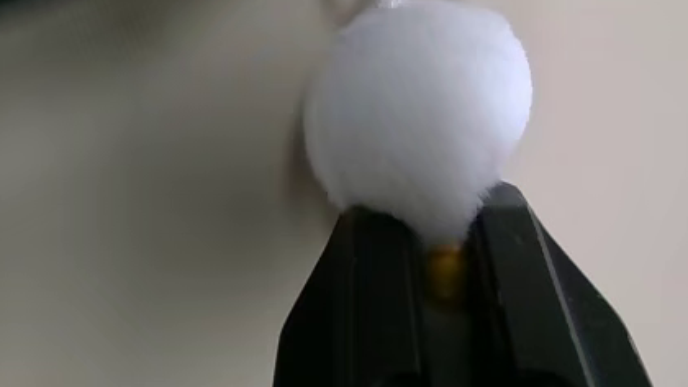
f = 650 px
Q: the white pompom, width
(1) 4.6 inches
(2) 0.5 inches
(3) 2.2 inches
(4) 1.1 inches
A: (4)
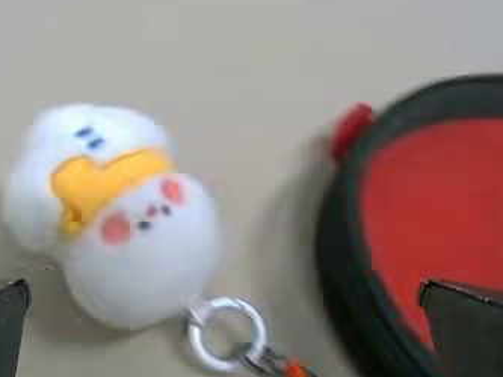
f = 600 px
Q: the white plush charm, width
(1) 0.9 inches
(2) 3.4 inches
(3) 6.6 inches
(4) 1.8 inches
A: (4)
